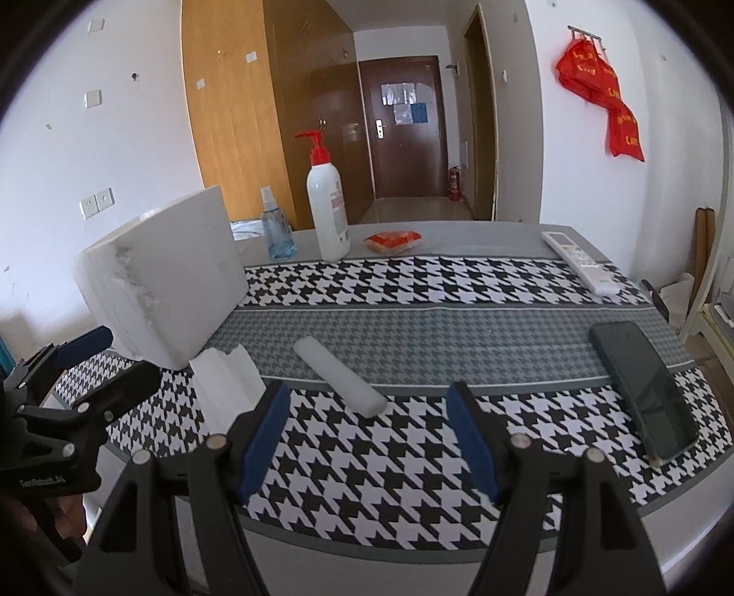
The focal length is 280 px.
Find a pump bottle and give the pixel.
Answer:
[327, 206]

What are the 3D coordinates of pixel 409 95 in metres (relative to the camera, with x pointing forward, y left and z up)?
(2.794, -0.545, 2.782)

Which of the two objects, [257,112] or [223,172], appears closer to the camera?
[257,112]

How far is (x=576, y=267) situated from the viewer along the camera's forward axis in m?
0.304

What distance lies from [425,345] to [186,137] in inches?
69.69

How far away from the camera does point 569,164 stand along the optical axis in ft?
3.011

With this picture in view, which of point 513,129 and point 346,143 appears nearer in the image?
point 513,129

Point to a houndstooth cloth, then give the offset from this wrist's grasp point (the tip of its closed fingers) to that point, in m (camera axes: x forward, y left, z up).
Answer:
(413, 459), offset (0.036, -0.029, -0.060)

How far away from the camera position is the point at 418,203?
333.8 centimetres

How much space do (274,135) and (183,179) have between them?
58.8 cm

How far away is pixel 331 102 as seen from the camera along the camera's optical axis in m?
1.875

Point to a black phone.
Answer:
(642,390)

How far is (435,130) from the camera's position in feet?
9.941

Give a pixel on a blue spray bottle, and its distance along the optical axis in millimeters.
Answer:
[278, 229], 436 millimeters

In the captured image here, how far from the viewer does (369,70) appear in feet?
8.646

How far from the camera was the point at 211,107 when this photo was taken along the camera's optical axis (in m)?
1.083

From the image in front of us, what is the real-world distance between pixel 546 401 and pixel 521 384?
2.6 cm

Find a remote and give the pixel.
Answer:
(581, 262)

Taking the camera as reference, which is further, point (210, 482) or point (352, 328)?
point (352, 328)

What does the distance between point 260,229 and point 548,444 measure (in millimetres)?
1503

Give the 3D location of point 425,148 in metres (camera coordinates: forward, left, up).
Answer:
(3.203, -0.771, 2.160)

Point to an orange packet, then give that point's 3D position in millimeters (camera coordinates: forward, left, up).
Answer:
(392, 241), at (404, -37, 104)

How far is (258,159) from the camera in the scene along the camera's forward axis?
1279 millimetres
